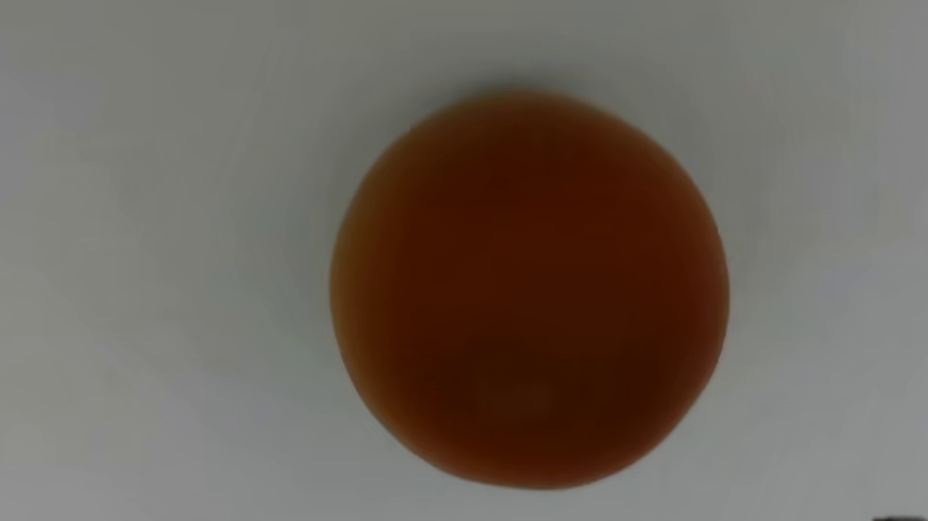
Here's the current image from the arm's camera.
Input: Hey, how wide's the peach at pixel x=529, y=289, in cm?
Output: around 6.4 cm
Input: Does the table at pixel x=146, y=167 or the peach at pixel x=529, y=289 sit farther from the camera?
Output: the table
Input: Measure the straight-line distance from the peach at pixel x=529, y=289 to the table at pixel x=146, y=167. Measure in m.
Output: around 0.077 m
